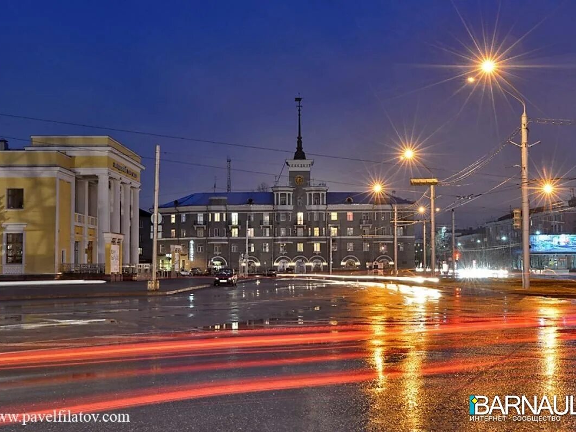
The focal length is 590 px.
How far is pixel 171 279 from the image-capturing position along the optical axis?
6679 cm

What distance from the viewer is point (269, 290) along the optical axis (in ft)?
140

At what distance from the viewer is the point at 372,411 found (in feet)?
22.6

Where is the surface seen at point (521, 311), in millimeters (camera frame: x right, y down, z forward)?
(8630, 3527, 21578)

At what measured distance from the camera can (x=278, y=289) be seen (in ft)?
145

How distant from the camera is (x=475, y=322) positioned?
56.7 feet

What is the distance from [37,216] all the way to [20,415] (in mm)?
55076

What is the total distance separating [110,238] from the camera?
58.8 metres

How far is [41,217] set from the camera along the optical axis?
2271 inches

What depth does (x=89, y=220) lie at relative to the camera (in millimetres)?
65815

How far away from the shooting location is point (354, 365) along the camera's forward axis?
9.96 metres

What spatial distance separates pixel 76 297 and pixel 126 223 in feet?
135

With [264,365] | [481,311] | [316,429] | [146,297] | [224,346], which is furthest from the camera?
[146,297]

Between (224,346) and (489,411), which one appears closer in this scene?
(489,411)

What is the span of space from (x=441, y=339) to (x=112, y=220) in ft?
200

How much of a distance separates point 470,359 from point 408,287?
3664cm

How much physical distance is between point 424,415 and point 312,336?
754 cm

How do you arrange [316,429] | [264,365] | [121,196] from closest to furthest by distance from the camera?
[316,429], [264,365], [121,196]

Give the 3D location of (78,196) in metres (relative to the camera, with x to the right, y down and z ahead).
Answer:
(-23.63, -2.16, 66.65)

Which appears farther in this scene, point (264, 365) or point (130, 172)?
point (130, 172)

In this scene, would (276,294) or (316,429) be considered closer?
(316,429)

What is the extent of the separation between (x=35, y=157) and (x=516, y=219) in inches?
1791

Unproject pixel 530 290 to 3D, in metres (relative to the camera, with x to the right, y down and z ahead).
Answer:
(13.81, 4.23, 33.21)
